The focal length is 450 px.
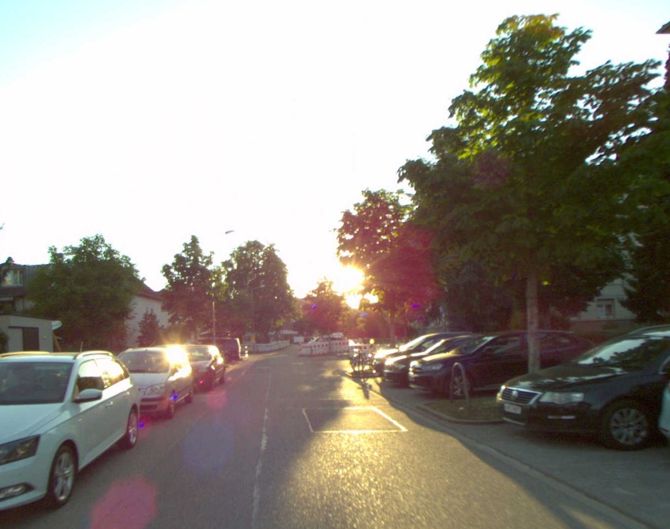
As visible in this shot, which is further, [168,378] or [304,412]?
[304,412]

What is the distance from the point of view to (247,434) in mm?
7391

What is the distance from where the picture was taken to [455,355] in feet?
39.1

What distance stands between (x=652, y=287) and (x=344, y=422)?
22423mm

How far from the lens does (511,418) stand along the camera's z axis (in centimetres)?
634

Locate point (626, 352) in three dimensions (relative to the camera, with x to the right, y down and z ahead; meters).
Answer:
(4.14, 1.35, 7.17)

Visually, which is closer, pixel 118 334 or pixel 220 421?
pixel 220 421

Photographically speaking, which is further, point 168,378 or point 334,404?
point 334,404

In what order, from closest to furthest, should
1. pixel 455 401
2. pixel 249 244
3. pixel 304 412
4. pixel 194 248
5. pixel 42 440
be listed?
pixel 42 440, pixel 304 412, pixel 455 401, pixel 194 248, pixel 249 244

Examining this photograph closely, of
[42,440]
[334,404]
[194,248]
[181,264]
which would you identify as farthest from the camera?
[194,248]

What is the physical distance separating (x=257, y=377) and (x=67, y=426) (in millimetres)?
15573

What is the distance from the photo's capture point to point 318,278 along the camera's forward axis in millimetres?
41952

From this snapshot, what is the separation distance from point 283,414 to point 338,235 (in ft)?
34.1

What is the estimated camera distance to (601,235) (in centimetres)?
834

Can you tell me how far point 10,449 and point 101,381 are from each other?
205 centimetres

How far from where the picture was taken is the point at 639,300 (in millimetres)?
25028

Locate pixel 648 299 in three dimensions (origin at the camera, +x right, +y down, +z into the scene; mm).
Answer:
(15171, 2018, 25002)

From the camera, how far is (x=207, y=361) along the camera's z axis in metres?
15.7

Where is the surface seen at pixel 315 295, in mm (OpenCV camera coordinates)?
(-2063, 2805, 39795)

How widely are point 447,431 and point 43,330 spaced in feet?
56.9

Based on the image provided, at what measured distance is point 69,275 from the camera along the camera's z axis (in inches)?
1085

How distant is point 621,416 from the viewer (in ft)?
18.7

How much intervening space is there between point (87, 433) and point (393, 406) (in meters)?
7.73
